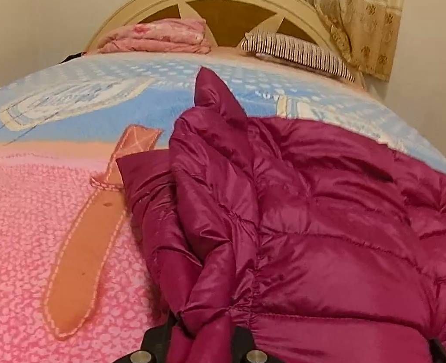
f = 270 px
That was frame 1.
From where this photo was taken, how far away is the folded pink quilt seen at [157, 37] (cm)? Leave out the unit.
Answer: 116.5
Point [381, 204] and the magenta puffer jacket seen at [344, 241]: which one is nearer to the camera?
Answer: magenta puffer jacket seen at [344, 241]
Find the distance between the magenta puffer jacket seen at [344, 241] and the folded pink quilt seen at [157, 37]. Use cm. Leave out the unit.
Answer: 133.5
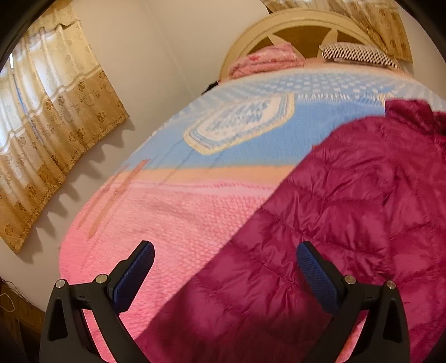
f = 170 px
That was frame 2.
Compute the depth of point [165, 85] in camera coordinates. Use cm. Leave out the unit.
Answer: 146.6
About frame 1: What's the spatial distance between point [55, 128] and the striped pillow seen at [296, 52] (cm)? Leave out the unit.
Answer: 132.1
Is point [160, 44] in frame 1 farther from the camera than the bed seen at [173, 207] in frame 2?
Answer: yep
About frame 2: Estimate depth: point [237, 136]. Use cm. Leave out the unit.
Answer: 33.2
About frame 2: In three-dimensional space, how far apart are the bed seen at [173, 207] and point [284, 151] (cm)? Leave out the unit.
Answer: 18.5
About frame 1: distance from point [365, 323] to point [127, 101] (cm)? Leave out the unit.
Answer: 45.3
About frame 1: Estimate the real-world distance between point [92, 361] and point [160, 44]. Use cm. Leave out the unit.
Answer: 132.2
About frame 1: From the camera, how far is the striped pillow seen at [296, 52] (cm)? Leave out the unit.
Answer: 129.3
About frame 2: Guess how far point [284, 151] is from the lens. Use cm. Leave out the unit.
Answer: 24.5
